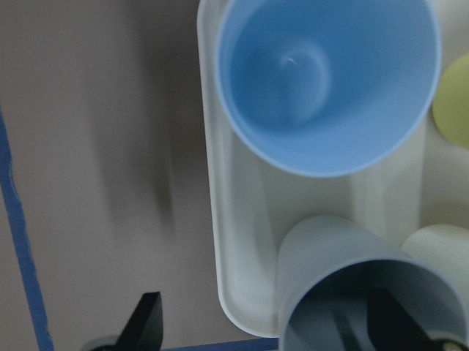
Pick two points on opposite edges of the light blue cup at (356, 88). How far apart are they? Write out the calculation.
Actual span ≈ 7.2 cm
Opposite edges: (217, 88), (434, 88)
Apparent span = 434 - 217 = 217 px
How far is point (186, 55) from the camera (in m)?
0.185
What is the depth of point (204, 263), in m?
0.211
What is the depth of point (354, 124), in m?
0.142
